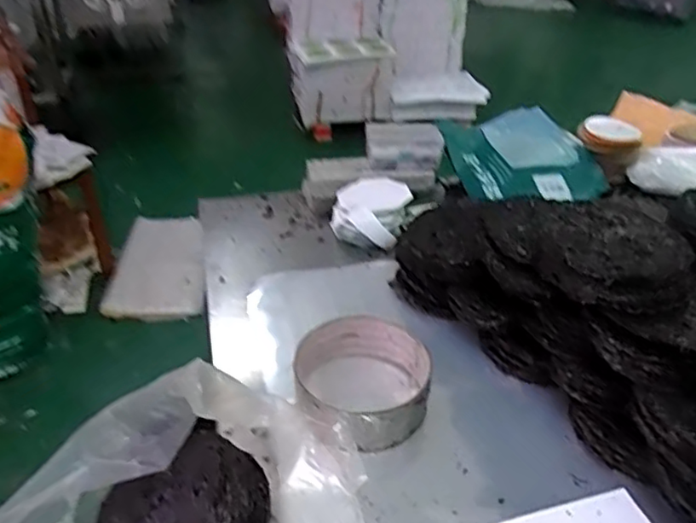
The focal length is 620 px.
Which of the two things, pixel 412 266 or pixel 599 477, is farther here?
pixel 412 266

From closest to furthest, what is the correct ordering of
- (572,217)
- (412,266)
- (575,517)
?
1. (575,517)
2. (572,217)
3. (412,266)

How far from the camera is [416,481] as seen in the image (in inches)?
33.71

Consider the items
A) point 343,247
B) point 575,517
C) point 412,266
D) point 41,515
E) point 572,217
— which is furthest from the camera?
point 343,247

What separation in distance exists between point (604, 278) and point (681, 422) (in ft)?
0.625

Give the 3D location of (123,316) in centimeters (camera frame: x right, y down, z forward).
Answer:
(-72.7, 17.7, 201.8)

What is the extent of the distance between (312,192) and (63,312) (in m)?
1.119

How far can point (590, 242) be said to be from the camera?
0.840 meters

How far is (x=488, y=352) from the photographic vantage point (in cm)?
104.5

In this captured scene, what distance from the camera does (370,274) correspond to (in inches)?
48.52

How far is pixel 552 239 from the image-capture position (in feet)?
2.765

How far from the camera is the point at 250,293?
120.0 cm

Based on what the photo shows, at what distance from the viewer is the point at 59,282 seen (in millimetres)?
2141

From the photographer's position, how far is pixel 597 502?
2.655ft

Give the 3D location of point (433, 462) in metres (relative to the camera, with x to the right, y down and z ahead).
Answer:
(0.121, 0.286, 0.885)

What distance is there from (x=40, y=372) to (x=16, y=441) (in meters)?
0.215

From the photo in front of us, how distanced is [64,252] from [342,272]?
1482 millimetres

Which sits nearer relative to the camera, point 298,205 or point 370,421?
point 370,421

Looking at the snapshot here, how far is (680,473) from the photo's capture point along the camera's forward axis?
731mm

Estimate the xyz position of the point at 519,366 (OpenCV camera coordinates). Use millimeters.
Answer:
(276, 169, 1001)

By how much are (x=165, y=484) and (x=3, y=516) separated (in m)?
0.179

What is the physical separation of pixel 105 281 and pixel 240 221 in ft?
3.587

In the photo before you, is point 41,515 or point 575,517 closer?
point 41,515
